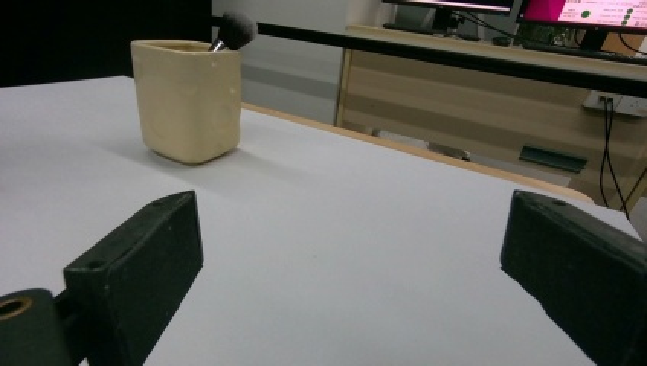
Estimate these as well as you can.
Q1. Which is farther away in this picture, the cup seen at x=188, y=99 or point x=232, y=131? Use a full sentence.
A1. Between the cup seen at x=188, y=99 and point x=232, y=131, the more distant from the lens is point x=232, y=131.

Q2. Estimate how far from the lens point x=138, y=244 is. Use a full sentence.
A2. The distance from the camera to point x=138, y=244 is 6.2 centimeters.

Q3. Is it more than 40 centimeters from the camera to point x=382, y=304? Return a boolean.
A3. false

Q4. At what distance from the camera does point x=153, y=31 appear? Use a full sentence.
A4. From where the picture was taken, point x=153, y=31 is about 114.6 centimeters away.

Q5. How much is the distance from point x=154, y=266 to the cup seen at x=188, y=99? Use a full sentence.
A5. The straight-line distance between point x=154, y=266 and the cup seen at x=188, y=99 is 26.8 centimeters.

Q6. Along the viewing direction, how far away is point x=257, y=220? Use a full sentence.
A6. The image puts point x=257, y=220 at a depth of 26.3 centimeters.

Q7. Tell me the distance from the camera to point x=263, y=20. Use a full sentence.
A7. As far as I can tell, point x=263, y=20 is 153.9 centimeters from the camera.

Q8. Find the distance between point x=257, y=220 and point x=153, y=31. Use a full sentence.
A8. Point x=257, y=220 and point x=153, y=31 are 117.5 centimeters apart.

